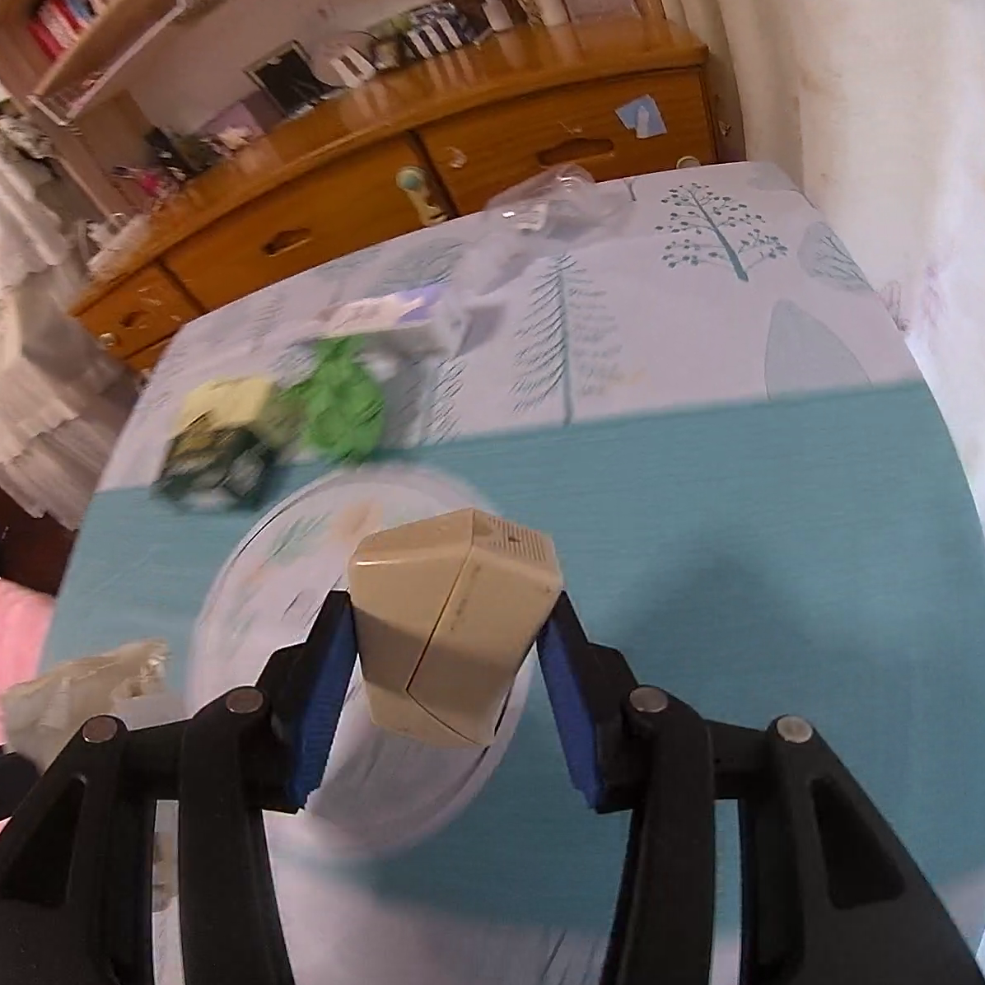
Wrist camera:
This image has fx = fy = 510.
The breadth of the tan box at pixel (455,594) is about 42mm.
Straight-line distance, the tan box at pixel (455,594) to the wooden dresser at pixel (418,147): 579mm.
The range from the camera to the wooden dresser at pixel (418,147) is 515mm.
